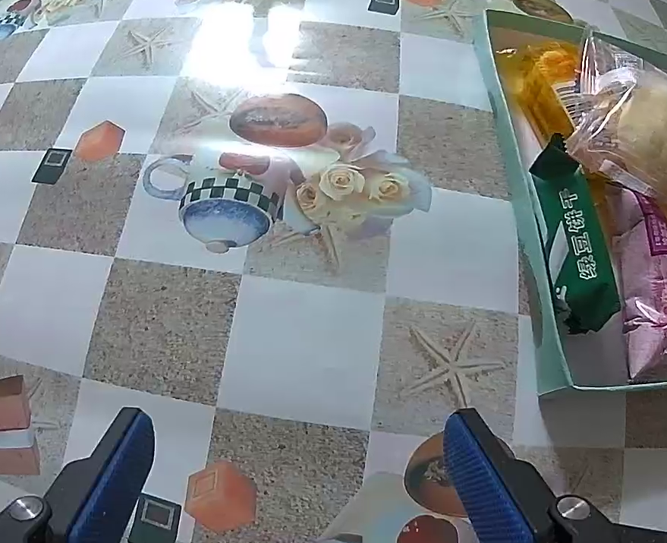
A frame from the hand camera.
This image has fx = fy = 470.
### What's the range from the camera to pixel 182,320? In centimetres, please. Reply in plain English.
20.3 cm from the camera.

### If I'm looking through this camera, how far away is the checked tablecloth at 298,333? In centimetres, please. Reply in plain English.
20.4 cm or so.

